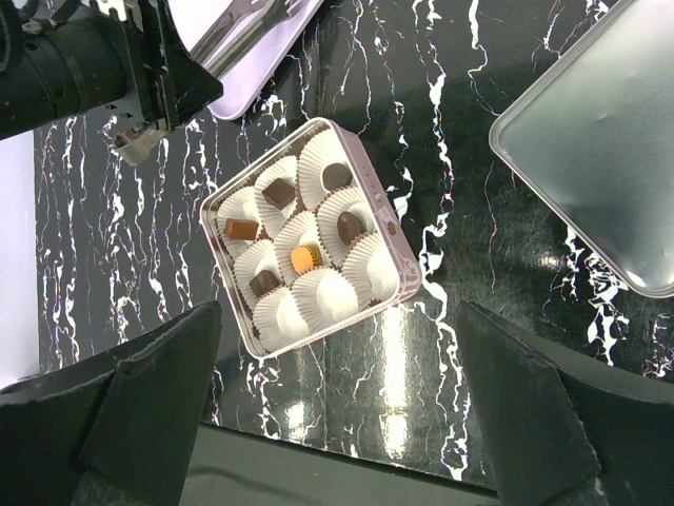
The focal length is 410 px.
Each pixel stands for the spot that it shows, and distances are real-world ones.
<question>Work out how far point (187, 217) is from point (211, 372).</question>
<answer>That's roughly 0.435 metres.</answer>
<question>Which is closer to the camera if you compare point (471, 268) and point (211, 372)?</question>
<answer>Point (211, 372), I think.</answer>
<question>What distance is point (553, 271) from the camera at?</question>
<answer>About 0.334 metres from the camera.</answer>
<question>Does point (619, 342) fall at a range of less than 0.7 metres from the camera?</question>
<answer>yes</answer>
<question>Tell me the distance from the viewpoint to point (187, 217).</question>
<answer>Estimated at 0.535 metres.</answer>
<question>Estimate the distance that separates point (619, 342) and point (490, 140).</question>
<answer>Best guess: 0.190 metres.</answer>
